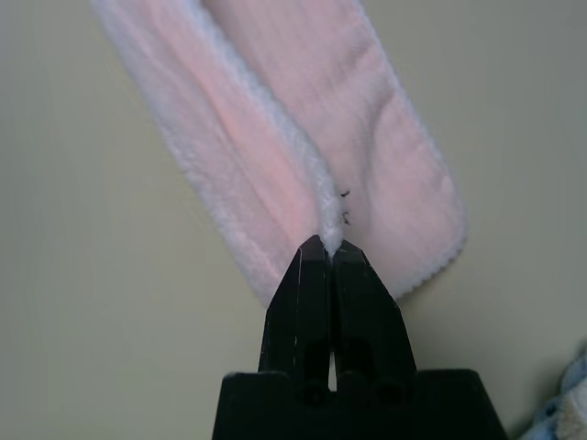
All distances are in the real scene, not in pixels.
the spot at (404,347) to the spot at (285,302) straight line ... 31 mm.
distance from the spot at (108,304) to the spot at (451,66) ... 280 mm.
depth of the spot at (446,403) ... 63 mm.
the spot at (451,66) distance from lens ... 257 mm.
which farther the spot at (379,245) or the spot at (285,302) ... The spot at (379,245).
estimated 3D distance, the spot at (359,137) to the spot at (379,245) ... 68 mm.
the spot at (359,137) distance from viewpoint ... 226 mm.
